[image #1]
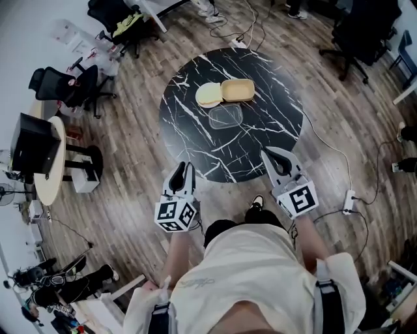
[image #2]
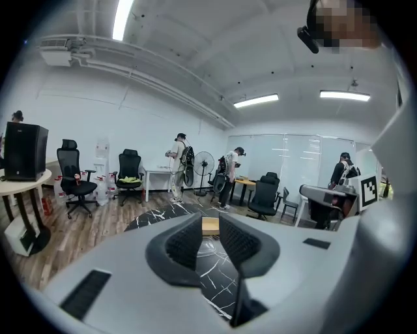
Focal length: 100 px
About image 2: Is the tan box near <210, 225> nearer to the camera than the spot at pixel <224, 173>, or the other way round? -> The tan box near <210, 225>.
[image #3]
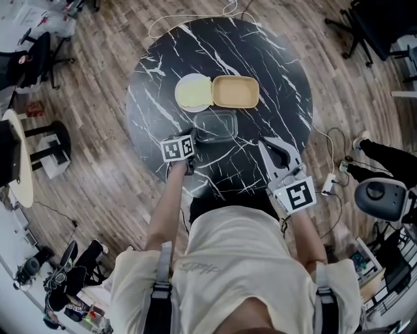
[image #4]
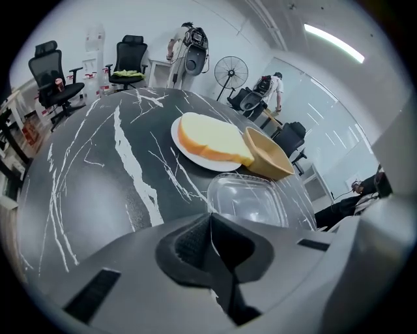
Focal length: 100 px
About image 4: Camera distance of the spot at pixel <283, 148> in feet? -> 5.0 feet.
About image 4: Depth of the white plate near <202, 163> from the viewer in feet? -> 0.5 feet.
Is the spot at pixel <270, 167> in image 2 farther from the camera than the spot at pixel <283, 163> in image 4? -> Yes.
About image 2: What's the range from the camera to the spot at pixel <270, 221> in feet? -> 6.1 feet.
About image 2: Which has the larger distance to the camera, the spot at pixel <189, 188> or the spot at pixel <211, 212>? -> The spot at pixel <189, 188>.
